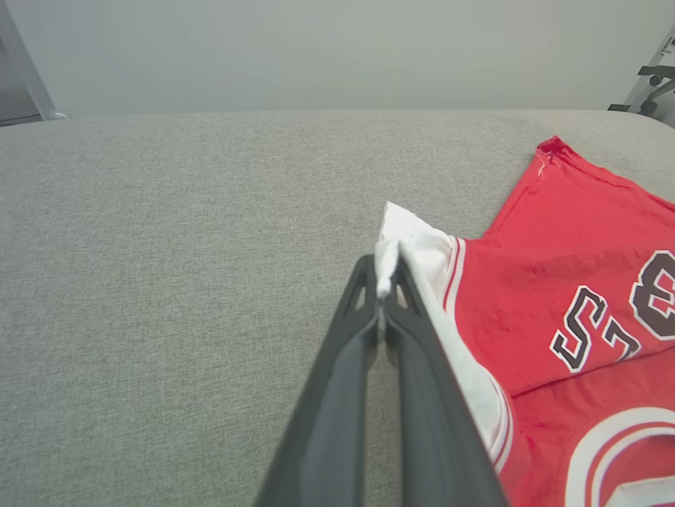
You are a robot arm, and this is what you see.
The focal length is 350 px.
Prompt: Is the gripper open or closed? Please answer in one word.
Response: Closed

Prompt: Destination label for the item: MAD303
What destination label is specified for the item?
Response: MAD303

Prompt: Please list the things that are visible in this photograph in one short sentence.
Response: A dark gripper, a red and white garment with lettering, a grey surface, a pale background panel and part of some dark hardware are visible.

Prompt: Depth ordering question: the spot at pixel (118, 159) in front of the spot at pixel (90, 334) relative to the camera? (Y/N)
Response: N

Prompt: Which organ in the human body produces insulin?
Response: The pancreas

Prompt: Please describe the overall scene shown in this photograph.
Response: A dark gripper reaches over a grey, fabric-like surface and holds part of a red garment with white trim and black-and-white lettering. The garment lies on the right side of the view. A plain pale wall or panel stands behind the surface.

